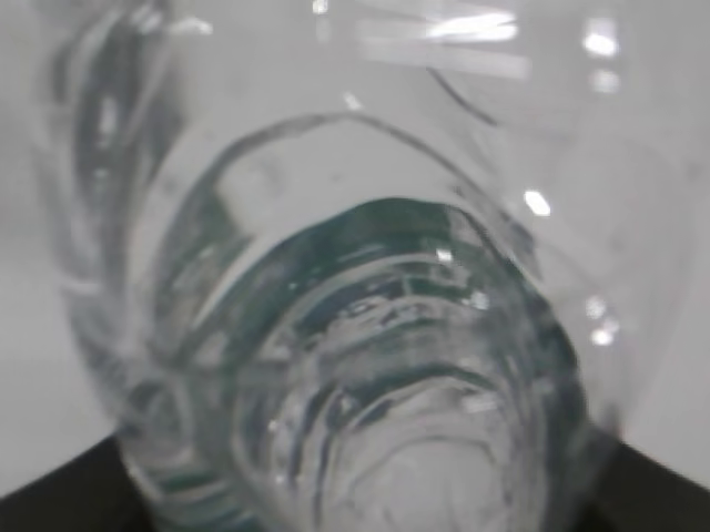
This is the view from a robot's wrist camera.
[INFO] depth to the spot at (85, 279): 294mm
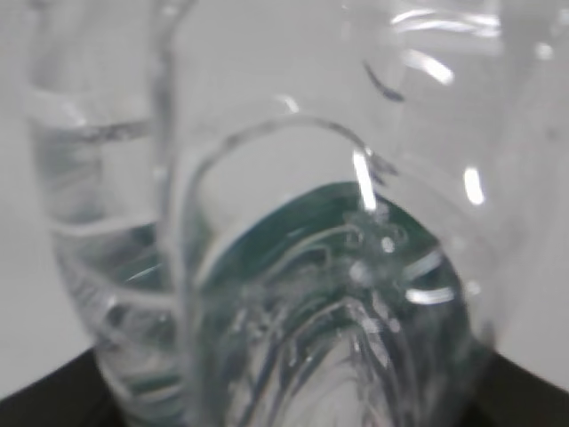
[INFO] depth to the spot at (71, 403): 64mm
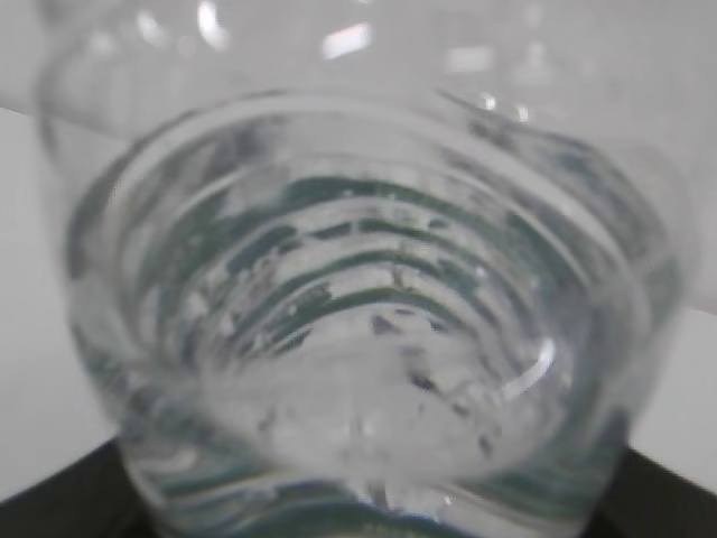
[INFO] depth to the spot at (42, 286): 413mm
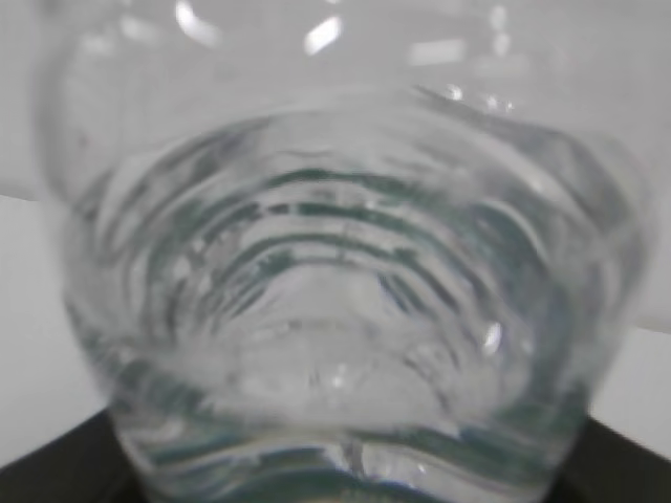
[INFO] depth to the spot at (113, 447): 71mm
